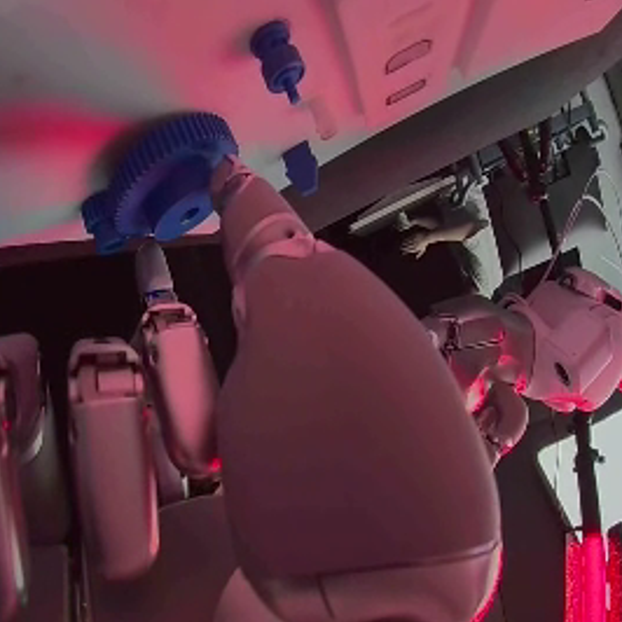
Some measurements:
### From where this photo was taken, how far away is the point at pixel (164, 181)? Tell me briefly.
Its depth is about 109 mm.

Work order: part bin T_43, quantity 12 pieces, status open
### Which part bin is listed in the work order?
Bin T_43

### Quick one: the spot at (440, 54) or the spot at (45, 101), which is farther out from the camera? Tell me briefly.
The spot at (440, 54) is deeper.

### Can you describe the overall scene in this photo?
A robotic hand with jointed fingers reaches toward a pale surface holding several blue parts, and its thumb and a finger are at a toothed wheel. Pinkish-red light tints the view. In the darker background there are more pale robot parts, cables, stands and what looks like a person's hand.

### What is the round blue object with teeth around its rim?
It is a gear.

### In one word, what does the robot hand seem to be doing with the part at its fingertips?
Grasping

